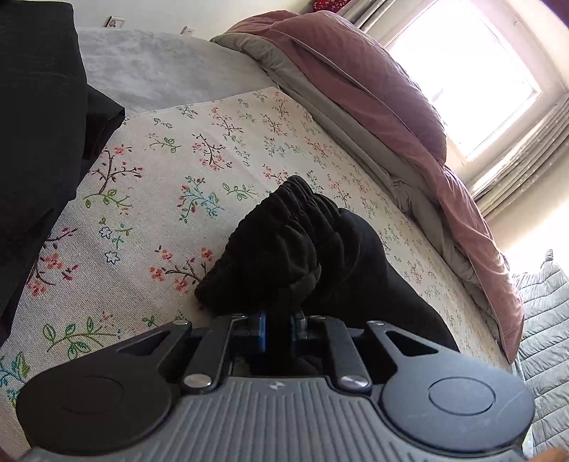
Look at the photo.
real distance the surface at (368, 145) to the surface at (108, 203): 655 mm.
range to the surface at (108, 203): 155 mm.
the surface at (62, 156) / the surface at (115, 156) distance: 76 mm.
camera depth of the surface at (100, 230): 141 mm.
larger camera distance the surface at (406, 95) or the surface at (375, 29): The surface at (375, 29).
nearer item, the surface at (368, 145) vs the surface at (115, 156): The surface at (115, 156).
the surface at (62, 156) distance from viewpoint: 105 mm.
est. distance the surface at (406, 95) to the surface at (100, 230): 797 mm.
